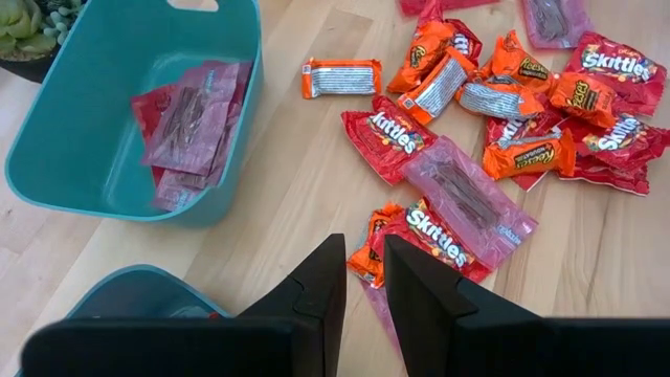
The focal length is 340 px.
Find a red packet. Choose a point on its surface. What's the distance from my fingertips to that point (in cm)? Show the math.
Where the fingertips would meet: pixel (369, 250), depth ≈ 11.0 cm
Red packet: pixel (492, 225), depth ≈ 28.1 cm
Ahead = object depth - fingertip depth = 28.1 - 11.0 = 17.1 cm
Right of the fingertips ≈ 11.8 cm
Down from the fingertips ≈ 0.9 cm
Total distance = √(ahead² + right² + down²) = √(17.1² + 11.8² + 0.9²) = 20.8 cm
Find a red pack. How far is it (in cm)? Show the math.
Position in the image: (389, 137)
Opposite edges: (354, 111), (411, 158)
Apparent span = √((411 - 354)² + (158 - 111)²) = 74 px
True span ≈ 6.7 cm
Depth = focal length · true span / apparent span = 340 · 6.7 / 74 = 30.8 cm
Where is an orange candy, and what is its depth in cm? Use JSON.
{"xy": [534, 155], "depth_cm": 28.0}
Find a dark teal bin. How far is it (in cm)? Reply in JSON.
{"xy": [75, 172], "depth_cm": 27.5}
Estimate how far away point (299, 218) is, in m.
0.293
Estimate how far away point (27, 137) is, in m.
0.239
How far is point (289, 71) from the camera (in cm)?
34.5
